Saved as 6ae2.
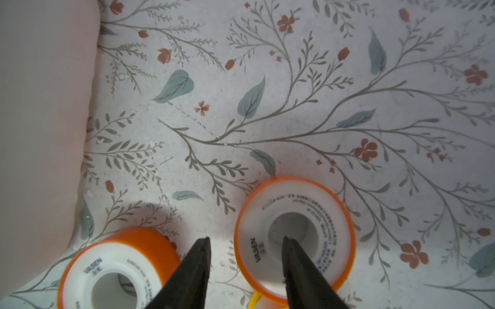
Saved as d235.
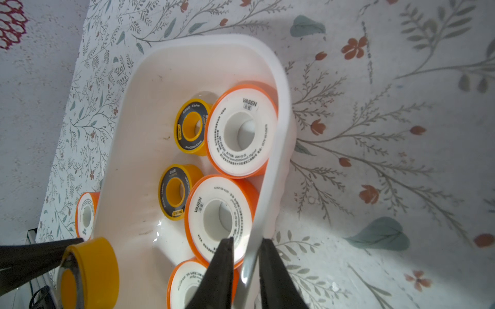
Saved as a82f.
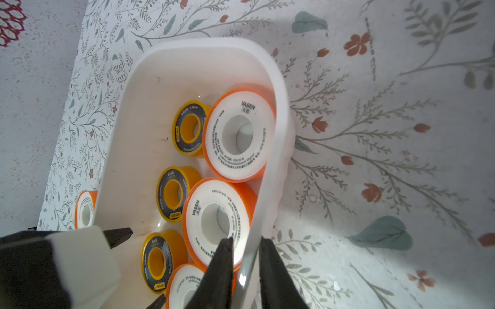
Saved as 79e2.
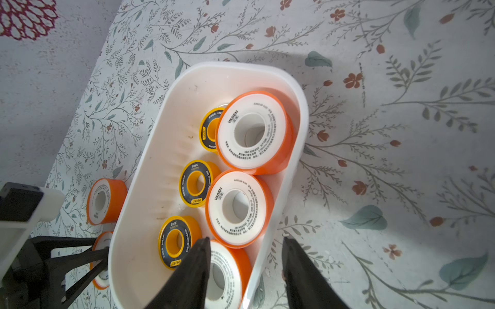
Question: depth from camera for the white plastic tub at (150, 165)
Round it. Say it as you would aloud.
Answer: twenty centimetres

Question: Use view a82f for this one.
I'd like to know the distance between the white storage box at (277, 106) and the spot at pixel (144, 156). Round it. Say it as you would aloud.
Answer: sixteen centimetres

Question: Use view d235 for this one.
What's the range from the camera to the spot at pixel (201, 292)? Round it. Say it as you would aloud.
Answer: six centimetres

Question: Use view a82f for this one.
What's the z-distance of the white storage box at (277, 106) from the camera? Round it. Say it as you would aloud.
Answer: nine centimetres

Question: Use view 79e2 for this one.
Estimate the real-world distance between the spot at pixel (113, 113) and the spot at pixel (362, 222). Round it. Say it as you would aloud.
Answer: forty-seven centimetres

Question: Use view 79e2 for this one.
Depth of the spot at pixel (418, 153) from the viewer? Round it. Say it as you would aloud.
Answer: fourteen centimetres

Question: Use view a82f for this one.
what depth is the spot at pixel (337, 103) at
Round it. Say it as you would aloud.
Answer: thirteen centimetres

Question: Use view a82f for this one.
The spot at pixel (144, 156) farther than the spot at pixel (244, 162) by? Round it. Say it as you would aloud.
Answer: five centimetres

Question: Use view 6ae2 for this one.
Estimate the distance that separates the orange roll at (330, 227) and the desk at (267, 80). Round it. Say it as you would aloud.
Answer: ten centimetres

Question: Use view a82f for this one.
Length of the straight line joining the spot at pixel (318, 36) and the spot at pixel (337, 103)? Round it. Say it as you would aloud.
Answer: six centimetres

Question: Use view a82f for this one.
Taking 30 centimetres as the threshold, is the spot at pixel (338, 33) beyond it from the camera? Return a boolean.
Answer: false

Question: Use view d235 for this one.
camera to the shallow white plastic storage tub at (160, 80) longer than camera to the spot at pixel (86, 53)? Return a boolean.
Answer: false

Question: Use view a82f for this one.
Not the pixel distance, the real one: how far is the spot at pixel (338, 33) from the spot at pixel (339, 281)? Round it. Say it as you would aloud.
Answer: seventeen centimetres

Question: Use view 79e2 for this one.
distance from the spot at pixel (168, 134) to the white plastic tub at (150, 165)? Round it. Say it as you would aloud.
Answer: four centimetres

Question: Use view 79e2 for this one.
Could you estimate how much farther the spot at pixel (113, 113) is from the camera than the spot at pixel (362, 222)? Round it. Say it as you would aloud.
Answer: twenty-three centimetres

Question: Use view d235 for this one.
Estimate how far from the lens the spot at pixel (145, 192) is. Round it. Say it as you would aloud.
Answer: nineteen centimetres

